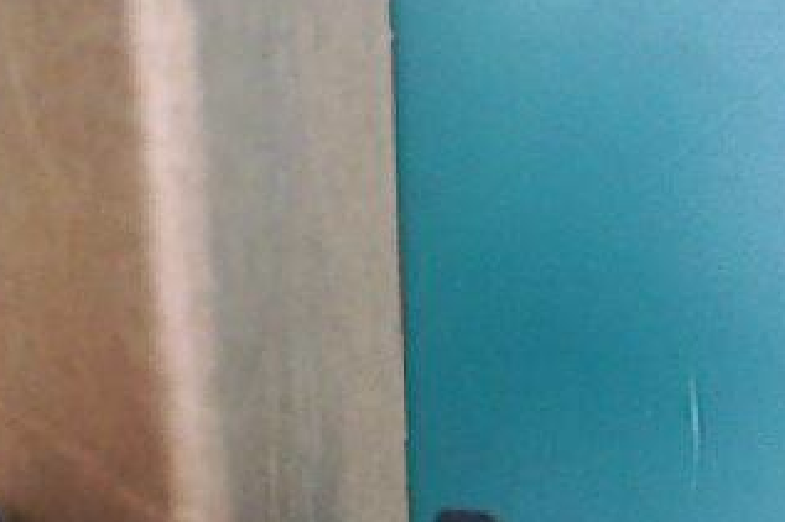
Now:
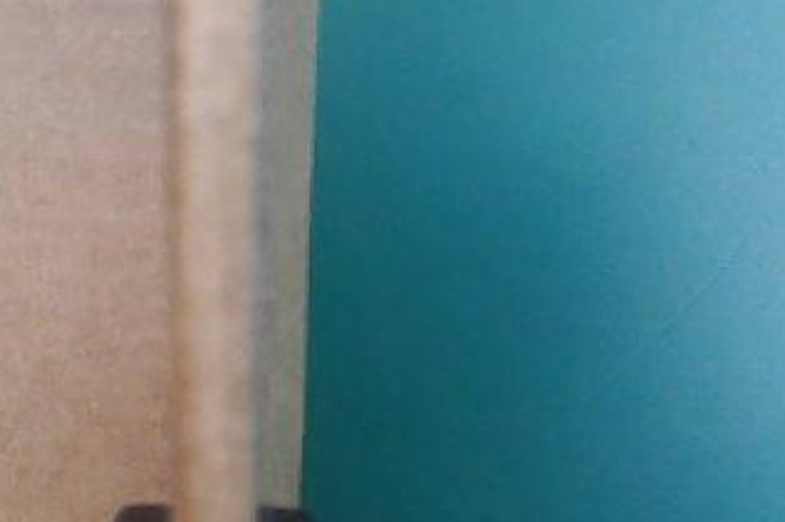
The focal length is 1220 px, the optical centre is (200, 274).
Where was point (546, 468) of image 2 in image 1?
[583, 277]
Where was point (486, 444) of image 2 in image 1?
[488, 238]
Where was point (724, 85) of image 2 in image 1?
out of view
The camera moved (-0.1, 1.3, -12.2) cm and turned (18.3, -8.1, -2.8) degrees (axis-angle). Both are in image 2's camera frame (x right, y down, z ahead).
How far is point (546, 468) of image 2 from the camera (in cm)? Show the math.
Same point in image 1: (583, 277)
Lens distortion: small
With the camera's turn undone = (583, 277) rotated by (-18.3, 8.1, 2.8) degrees = (803, 720)
Parallax in x = 803 - 546 = 257 px
Pixels from centre = 803 - 200 = 603 px
Depth = (focal length * move right - pixels from centre * move ahead) / parallax = (1220 * (-0.1) - 603 * (-12.2)) / 257 = (-122 - (-7356.6)) / 257 = 7234.6 / 257 = 28.2 cm
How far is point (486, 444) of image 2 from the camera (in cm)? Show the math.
Same point in image 1: (488, 238)
Lens distortion: small
With the camera's turn undone = (488, 238) rotated by (-18.3, 8.1, 2.8) degrees = (689, 667)
Parallax in y = 667 - 444 = 223 px
Pixels from centre = 667 - 274 = 393 px
Depth = (focal length * move down - pixels from centre * move ahead) / parallax = (1220 * 1.3 - 393 * (-12.2)) / 223 = (1586 - (-4794.6)) / 223 = 6380.6 / 223 = 28.6 cm
